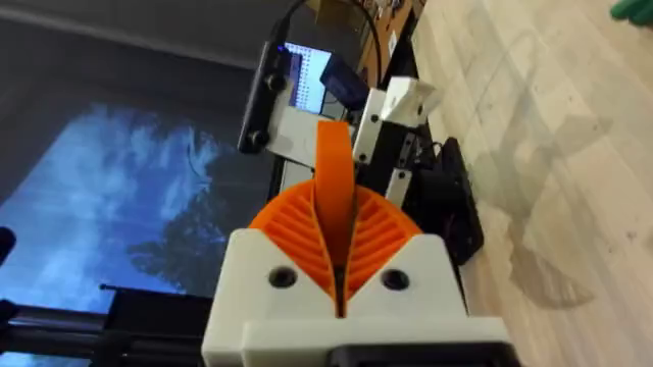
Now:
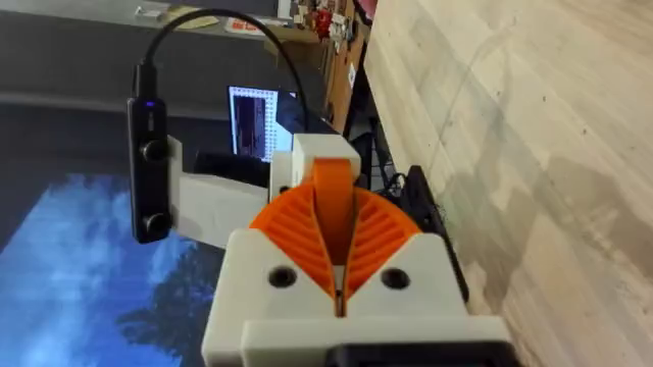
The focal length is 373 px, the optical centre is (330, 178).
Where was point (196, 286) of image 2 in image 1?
[204, 228]
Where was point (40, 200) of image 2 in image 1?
[66, 126]
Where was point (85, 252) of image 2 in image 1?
[102, 180]
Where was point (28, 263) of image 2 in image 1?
[49, 183]
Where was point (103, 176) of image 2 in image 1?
[125, 110]
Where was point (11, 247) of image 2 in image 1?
[35, 166]
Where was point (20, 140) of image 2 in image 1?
[48, 64]
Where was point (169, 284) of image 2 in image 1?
[179, 224]
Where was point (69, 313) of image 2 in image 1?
[86, 235]
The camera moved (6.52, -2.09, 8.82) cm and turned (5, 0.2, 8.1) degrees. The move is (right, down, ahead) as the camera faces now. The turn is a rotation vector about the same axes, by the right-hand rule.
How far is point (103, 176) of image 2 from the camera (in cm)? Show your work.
Same point in image 1: (125, 110)
Lens distortion: small
With the camera's turn undone = (125, 110) rotated by (-5, -0.2, -8.1) degrees = (120, 172)
Disparity in x = 120 − 103 = 17 px
Pixels from centre = 120 − 330 = -210 px
Depth = (focal length × move right − pixels from centre × move ahead) / disparity = (373 × 6.52 − (-210) × 8.82) / 17 = (2431.96 − (-1852.2)) / 17 = 4284.16 / 17 = 252.0 cm
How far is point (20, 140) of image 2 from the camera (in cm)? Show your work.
Same point in image 1: (48, 64)
Lens distortion: small
With the camera's turn undone = (48, 64) rotated by (-5, -0.2, -8.1) degrees = (40, 138)
Disparity in x = 40 − 20 = 20 px
Pixels from centre = 40 − 330 = -290 px
Depth = (focal length × move right − pixels from centre × move ahead) / disparity = (373 × 6.52 − (-290) × 8.82) / 20 = (2431.96 − (-2557.8)) / 20 = 4989.76 / 20 = 249.5 cm
